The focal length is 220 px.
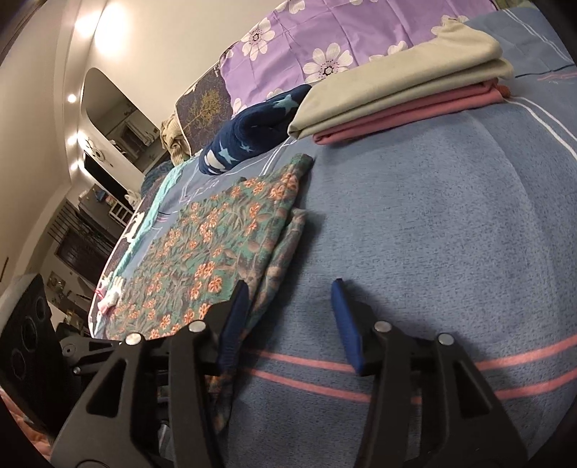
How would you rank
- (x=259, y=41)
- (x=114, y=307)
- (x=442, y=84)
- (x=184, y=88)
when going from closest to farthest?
1. (x=442, y=84)
2. (x=114, y=307)
3. (x=259, y=41)
4. (x=184, y=88)

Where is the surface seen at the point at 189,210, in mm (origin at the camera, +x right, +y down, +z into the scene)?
(-187, -32, 385)

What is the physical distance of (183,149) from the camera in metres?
1.431

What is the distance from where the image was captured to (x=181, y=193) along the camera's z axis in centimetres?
79.9

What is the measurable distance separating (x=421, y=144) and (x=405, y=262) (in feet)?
0.307

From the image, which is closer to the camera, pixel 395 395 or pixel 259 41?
pixel 395 395

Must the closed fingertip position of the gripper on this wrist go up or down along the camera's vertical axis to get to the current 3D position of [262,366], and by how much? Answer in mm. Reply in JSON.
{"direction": "down", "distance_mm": 47}

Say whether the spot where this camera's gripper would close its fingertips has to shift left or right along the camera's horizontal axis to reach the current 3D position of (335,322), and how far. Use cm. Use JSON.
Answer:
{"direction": "right", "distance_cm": 2.3}

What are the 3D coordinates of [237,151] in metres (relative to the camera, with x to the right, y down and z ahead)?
(-0.098, -0.149, 0.404)

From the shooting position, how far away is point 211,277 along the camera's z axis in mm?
192

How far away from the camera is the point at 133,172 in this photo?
8.779 feet

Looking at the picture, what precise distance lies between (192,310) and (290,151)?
9.15 inches

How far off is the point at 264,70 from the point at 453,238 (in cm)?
113.3

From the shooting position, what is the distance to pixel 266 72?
879mm

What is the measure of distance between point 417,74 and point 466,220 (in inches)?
4.74

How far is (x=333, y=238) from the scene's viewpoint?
0.457 ft

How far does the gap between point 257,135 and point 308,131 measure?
185 mm

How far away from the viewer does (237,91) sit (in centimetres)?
102.6

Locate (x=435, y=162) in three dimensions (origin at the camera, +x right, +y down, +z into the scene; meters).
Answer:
(0.093, -0.041, 0.113)

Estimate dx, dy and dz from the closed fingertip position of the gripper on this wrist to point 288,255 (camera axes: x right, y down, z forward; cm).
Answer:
(-0.1, -1.8, 1.8)

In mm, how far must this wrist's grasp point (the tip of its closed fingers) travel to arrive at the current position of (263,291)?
20

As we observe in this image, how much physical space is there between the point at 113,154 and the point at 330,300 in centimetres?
371.4

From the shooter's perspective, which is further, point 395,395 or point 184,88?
point 184,88

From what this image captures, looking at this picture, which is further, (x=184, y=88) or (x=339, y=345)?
(x=184, y=88)

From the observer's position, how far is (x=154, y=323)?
20.9 cm

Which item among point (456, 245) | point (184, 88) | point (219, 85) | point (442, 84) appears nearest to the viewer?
point (456, 245)

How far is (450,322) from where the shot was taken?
2.53 inches
